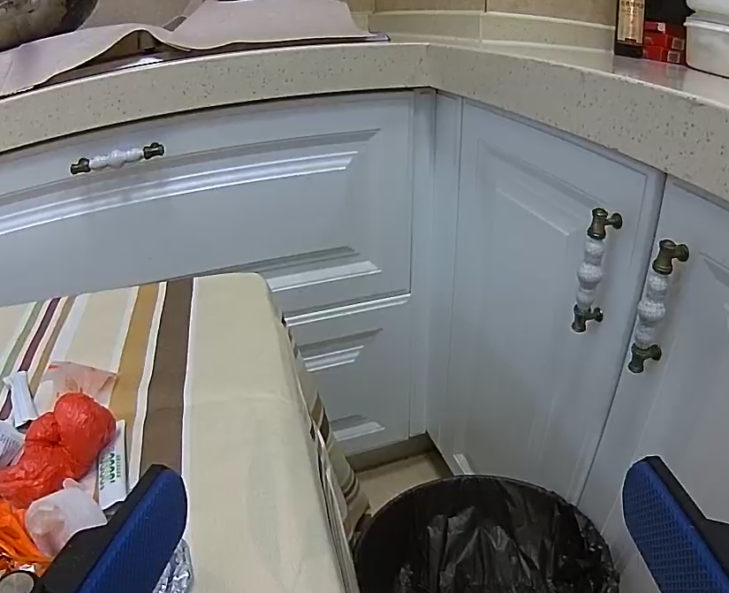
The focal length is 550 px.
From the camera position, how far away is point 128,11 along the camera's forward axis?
3.167 ft

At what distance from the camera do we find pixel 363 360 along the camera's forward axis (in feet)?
2.886

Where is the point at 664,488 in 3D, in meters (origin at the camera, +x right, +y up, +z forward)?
(0.057, -0.037, 0.088)

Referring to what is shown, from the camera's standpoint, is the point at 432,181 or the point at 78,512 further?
the point at 432,181

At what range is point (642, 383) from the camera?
0.433 meters

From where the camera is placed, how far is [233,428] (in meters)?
0.360

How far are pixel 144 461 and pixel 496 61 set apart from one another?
1.582 feet

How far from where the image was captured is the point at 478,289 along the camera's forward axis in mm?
713

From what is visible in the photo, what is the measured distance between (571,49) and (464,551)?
0.728 meters

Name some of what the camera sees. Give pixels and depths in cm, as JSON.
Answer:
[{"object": "red bag", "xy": [56, 447], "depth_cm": 30.2}, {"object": "speckled counter", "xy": [662, 107], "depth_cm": 32.0}]

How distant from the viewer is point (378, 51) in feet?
2.065

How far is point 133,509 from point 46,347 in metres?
0.444

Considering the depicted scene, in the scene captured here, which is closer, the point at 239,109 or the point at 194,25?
the point at 239,109

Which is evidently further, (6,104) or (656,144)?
(6,104)

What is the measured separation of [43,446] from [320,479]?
0.611ft

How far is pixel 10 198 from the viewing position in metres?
0.574

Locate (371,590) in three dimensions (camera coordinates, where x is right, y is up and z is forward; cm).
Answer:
(0.4, -32.6, 54.1)

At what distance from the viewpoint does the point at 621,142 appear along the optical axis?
0.370m
